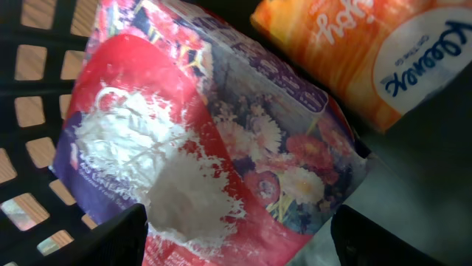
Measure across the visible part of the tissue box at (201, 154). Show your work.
Real span ≈ 13.0 cm
Edge pixels: (80, 74), (317, 231)
Span in pixels = √((317 − 80)² + (231 − 74)²) = 284 px
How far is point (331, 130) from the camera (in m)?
0.090
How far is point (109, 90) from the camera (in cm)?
11.0
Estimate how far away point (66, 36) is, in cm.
15.1
